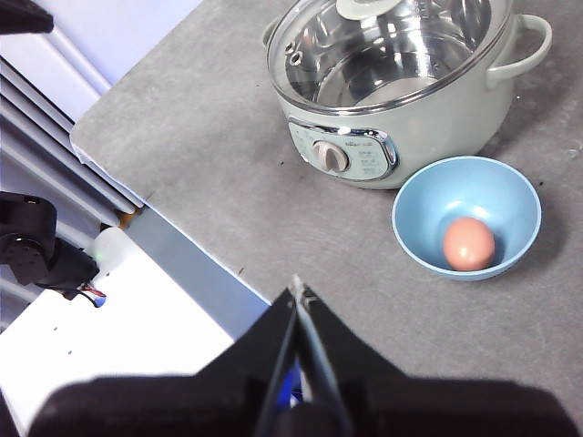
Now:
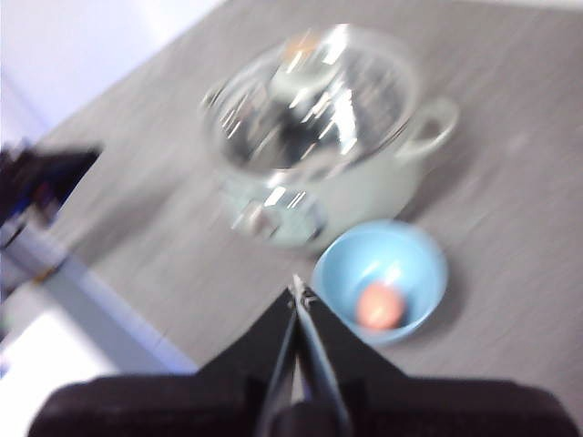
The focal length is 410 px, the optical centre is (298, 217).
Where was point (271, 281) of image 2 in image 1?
[345, 219]
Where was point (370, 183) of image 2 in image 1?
[453, 110]
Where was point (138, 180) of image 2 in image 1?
[205, 123]
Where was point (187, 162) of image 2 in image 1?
[250, 102]
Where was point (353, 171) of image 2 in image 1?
[435, 97]
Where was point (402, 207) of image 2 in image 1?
[490, 135]
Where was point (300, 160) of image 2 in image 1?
[369, 91]
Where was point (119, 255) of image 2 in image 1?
[192, 198]
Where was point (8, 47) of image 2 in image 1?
out of view
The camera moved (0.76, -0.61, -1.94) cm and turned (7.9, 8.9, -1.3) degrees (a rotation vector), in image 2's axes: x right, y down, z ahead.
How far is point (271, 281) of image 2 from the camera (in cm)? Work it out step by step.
Same point in image 1: (345, 219)
Lens distortion: small
Without the rotation = (345, 219) rotated by (-7.9, -8.9, 1.3) degrees = (280, 276)
Parallax in x = 280 - 271 = 9 px, too small to triangulate
Estimated depth ≈ 48.3 cm
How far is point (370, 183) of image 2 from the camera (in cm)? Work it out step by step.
Same point in image 1: (453, 110)
Lens distortion: small
Without the rotation = (453, 110) rotated by (-7.9, -8.9, 1.3) degrees = (382, 175)
Parallax in x = 382 - 370 = 12 px
Pixels from centre = 382 - 298 = 84 px
Depth = (focal length * move right - pixels from centre * move ahead) / parallax = (410 * 0.76 - 84 * (-1.94)) / 12 = (311.6 - (-162.96)) / 12 = 474.56 / 12 = 39.5 cm
